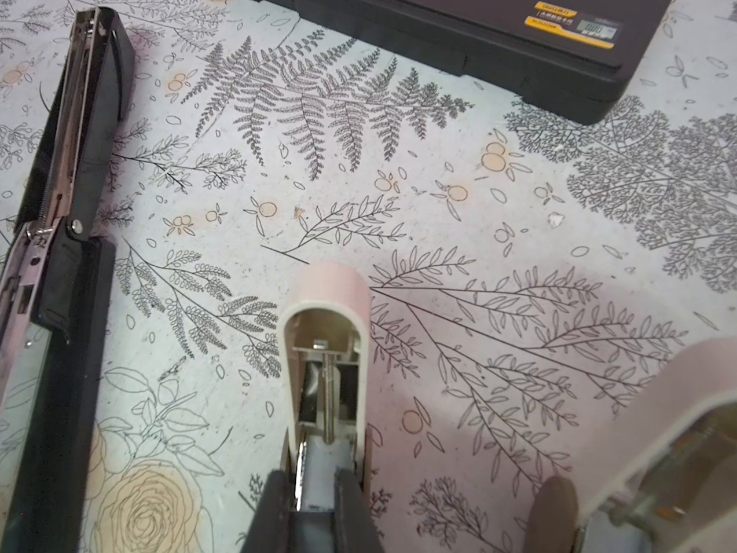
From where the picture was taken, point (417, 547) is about 12.9 centimeters away.
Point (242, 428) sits 14.1 centimeters from the camera.
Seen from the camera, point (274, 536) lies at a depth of 7.0 centimeters.
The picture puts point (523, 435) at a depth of 14.5 centimeters.
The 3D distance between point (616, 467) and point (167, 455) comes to 13.8 centimeters.
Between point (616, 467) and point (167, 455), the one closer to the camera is point (616, 467).
